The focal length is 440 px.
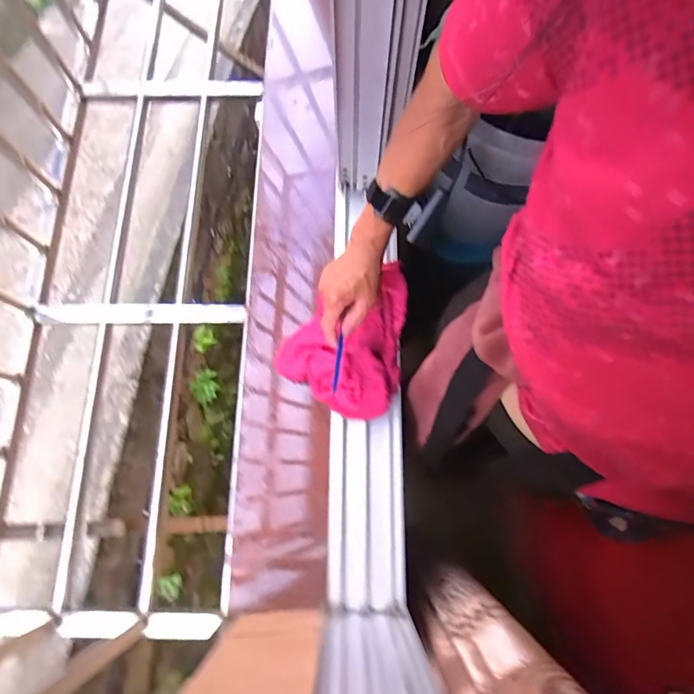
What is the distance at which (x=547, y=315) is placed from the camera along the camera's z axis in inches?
10.65

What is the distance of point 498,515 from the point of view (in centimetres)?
101.9

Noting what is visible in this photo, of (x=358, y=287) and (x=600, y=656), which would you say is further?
(x=600, y=656)

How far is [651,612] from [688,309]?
2.877ft

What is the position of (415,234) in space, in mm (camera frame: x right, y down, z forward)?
(80, -133, 524)

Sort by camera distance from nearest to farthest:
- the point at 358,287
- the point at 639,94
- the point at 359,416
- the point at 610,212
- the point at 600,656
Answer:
the point at 639,94
the point at 610,212
the point at 358,287
the point at 359,416
the point at 600,656

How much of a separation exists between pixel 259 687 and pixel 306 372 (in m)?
0.372

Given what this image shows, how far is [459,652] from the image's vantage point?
494 mm

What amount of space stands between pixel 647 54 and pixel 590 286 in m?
0.101

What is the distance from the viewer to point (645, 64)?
0.577 feet

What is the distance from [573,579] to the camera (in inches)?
35.24

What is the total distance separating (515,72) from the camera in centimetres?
24.6

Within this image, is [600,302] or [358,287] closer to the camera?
[600,302]

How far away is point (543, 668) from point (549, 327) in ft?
1.103

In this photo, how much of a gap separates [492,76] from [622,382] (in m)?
0.192

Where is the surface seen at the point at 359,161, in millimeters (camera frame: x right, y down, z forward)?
(18, -280, 668)

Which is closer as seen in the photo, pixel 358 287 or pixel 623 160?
pixel 623 160

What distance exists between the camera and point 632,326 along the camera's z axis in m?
0.220

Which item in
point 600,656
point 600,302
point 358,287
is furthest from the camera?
point 600,656

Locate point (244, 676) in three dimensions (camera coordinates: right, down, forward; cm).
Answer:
(-9.7, 31.2, 42.1)

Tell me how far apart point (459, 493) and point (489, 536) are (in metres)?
0.110

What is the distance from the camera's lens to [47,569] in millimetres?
680

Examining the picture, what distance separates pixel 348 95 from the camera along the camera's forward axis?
56.6 centimetres
